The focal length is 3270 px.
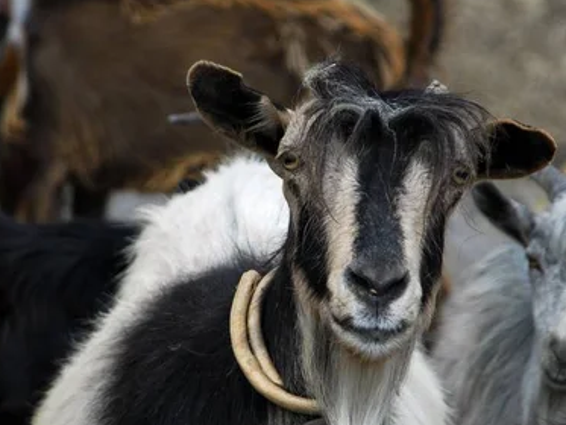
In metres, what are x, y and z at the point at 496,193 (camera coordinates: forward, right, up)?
(8.93, 0.58, 0.05)

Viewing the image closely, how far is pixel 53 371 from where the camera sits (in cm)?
886

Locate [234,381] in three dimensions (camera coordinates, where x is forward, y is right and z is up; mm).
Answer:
(6624, -98, -342)

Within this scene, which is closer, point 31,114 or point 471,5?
point 31,114

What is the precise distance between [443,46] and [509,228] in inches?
128

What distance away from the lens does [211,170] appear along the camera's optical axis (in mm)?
9428

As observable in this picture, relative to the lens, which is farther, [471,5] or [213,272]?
[471,5]

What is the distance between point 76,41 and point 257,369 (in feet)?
20.8

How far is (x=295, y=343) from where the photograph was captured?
21.4 ft

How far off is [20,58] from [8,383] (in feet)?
12.4

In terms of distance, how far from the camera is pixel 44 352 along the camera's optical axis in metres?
8.91

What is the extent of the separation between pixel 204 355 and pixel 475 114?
2.59 feet

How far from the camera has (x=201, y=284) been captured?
737 cm

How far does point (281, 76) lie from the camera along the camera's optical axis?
12.4 meters

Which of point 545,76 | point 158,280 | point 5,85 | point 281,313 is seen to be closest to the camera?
point 281,313

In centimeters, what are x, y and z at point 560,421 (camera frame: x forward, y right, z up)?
(822, 70, -52)

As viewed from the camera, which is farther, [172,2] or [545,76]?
[545,76]

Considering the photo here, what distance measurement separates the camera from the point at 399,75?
40.0ft

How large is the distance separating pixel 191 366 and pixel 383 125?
82 centimetres

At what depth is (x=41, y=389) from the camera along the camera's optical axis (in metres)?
8.86

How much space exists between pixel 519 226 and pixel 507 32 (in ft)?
30.1

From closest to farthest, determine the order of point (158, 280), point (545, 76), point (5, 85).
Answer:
1. point (158, 280)
2. point (5, 85)
3. point (545, 76)

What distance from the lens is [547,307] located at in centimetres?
851
